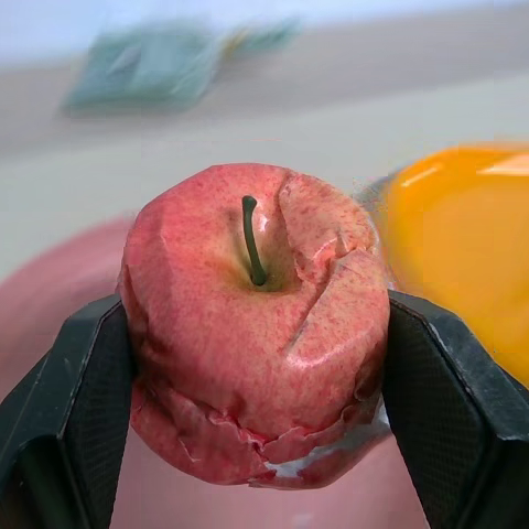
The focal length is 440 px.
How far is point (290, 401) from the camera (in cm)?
7.2
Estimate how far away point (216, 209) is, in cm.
9.8
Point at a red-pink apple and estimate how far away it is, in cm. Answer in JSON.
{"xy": [255, 331], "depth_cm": 7.5}
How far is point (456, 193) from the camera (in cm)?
27.0
